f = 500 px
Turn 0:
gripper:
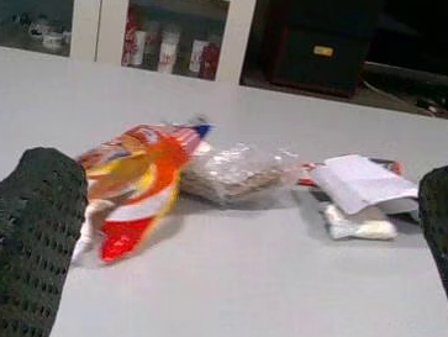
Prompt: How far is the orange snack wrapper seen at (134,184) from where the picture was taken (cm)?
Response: 33.8 cm

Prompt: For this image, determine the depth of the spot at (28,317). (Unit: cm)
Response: 7.5 cm

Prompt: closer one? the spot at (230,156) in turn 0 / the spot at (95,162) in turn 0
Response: the spot at (95,162) in turn 0

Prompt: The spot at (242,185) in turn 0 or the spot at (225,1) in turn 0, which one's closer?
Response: the spot at (242,185) in turn 0

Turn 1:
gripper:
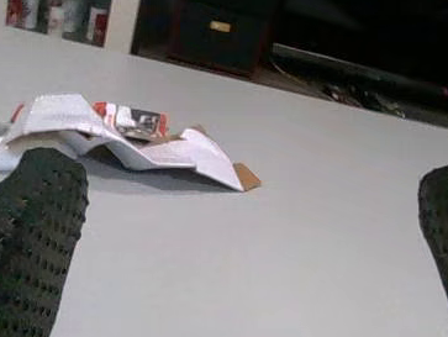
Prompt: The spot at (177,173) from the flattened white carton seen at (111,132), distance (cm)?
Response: 9.2 cm

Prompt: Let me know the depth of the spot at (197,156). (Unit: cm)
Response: 46.4 cm

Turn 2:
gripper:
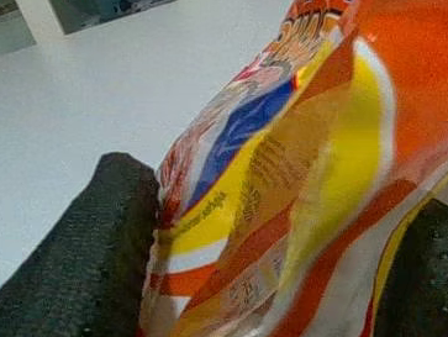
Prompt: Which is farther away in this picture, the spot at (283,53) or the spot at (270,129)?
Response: the spot at (283,53)

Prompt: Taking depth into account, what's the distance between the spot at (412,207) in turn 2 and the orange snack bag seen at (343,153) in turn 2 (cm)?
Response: 1.3 cm

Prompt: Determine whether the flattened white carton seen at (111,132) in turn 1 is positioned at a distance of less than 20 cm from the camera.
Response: nope

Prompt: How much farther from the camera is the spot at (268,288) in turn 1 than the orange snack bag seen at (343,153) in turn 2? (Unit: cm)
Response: 29.6 cm

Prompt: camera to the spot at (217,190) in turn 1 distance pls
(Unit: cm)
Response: 46.5 cm

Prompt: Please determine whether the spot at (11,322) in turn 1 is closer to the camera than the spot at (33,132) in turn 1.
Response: yep

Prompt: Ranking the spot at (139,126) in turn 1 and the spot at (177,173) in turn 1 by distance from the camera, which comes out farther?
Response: the spot at (139,126) in turn 1

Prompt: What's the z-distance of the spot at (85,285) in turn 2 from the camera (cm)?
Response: 6.3 cm

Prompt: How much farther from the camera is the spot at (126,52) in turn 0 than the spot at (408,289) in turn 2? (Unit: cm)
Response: 113.8 cm

